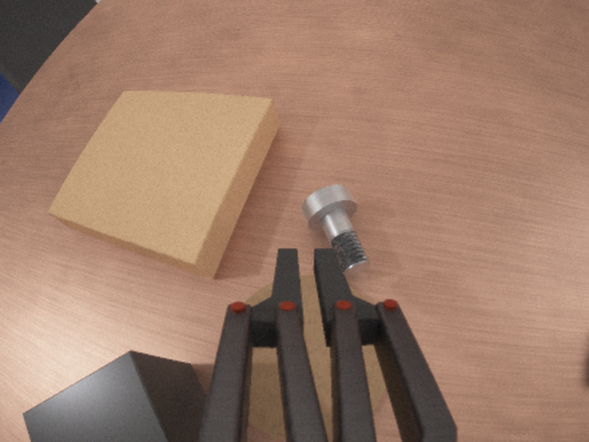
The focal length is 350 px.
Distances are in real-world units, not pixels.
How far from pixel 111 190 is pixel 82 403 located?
0.14 meters

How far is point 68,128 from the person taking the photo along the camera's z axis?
30.8 centimetres

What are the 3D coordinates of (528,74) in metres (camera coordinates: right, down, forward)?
(0.212, -0.136, 0.252)

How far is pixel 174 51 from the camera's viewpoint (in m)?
0.33

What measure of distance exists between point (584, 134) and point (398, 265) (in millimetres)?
207

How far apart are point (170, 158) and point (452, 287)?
0.19 metres

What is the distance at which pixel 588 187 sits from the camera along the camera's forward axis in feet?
0.64

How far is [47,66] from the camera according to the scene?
0.40 meters

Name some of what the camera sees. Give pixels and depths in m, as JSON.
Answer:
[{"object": "bolt", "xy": [337, 225], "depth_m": 0.188}, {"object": "box", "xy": [123, 429], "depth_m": 0.115}]

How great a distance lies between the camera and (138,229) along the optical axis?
200 mm

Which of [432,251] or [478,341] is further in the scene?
[432,251]

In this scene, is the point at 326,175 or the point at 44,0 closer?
the point at 326,175

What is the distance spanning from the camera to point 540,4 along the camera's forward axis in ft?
1.00

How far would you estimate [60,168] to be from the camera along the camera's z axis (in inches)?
11.11

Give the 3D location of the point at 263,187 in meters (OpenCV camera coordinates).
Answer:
(-0.020, -0.022, 0.233)

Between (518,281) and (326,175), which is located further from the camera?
(326,175)

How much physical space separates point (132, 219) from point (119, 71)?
23.5 centimetres

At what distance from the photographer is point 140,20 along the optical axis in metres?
0.39
